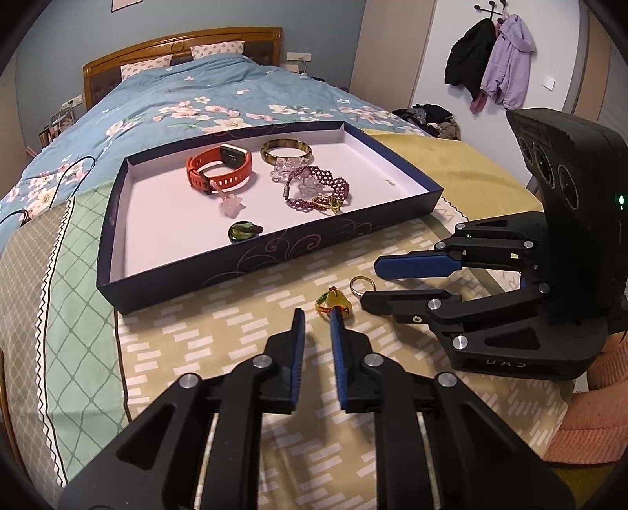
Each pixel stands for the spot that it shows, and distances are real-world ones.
what is distance between point (438,187) and point (434,234)
Reply in plain English.
About 5.2 cm apart.
For point (175,153) and point (287,322), whose distance to the camera is larger? Reply in plain English.
Point (175,153) is the farther one.
What's the depth of point (438,187) in this frame? Reply in plain English.
Close to 22.2 cm.
How much deeper does point (461,92) sit in the image than point (171,192)? Reply in plain English.
101.9 cm more distance.
Need depth of point (434,234) from the camera. Reply in plain English.
It's about 21.6 cm away.
What's the distance from my viewpoint to point (121,254)? Reply in plain English.
I'd estimate 14.3 cm.
